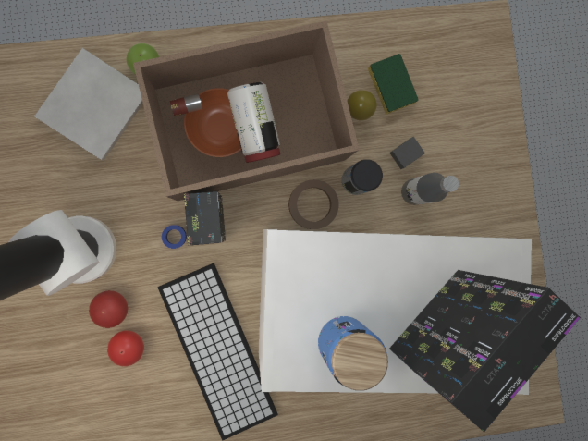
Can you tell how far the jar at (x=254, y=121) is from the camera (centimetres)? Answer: 109.7 centimetres
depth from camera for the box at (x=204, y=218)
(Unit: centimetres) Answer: 104.6 centimetres
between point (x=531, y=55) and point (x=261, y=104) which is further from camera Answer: point (x=531, y=55)
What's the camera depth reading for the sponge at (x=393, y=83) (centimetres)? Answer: 122.4 centimetres
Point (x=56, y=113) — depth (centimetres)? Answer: 117.3 centimetres
